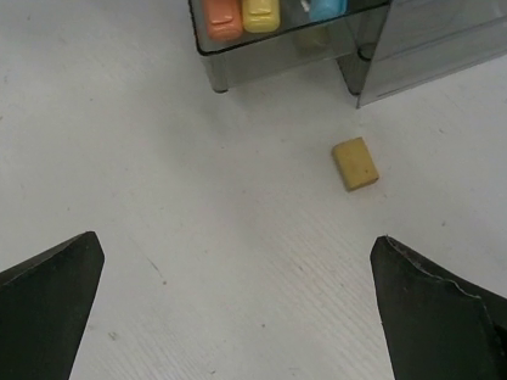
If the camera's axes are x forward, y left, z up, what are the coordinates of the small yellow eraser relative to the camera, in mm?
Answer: [326, -71, 15]
